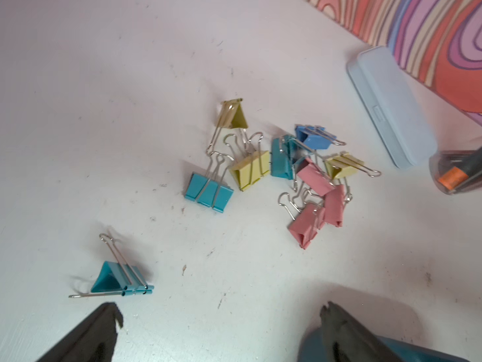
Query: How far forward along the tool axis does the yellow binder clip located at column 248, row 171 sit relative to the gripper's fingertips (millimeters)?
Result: approximately 197 mm
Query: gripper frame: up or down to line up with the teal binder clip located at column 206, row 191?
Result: down
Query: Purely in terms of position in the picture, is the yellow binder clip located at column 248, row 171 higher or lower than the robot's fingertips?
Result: higher
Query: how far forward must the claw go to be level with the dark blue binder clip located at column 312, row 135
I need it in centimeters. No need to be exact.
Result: approximately 25 cm
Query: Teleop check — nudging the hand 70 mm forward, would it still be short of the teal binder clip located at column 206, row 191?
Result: yep
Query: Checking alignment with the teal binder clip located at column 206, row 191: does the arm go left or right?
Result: left
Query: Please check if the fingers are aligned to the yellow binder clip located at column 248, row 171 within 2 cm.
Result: nope
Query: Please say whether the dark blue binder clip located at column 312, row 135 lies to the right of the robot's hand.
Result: yep
